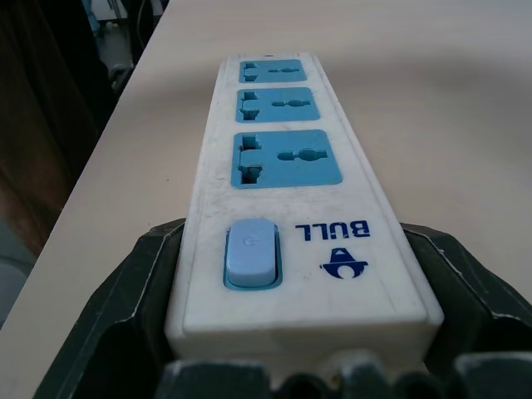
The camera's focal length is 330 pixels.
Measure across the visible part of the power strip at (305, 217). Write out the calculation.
Actual size ≈ 5.5 cm
Opposite edges: (192, 195), (405, 238)
Size in pixels = sqrt((405 - 192)^2 + (238 - 195)^2) = 217 px
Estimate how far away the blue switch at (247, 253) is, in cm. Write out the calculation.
Actual size ≈ 1.0 cm
Opposite edges: (226, 253), (275, 253)
Size in pixels = 275 - 226 = 49 px
Distance = focal length * actual size / size in pixels = 330 * 1.0 / 49 = 6.7 cm
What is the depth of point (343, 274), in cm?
6.9
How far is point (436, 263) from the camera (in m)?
0.069
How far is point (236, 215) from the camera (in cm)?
8.3
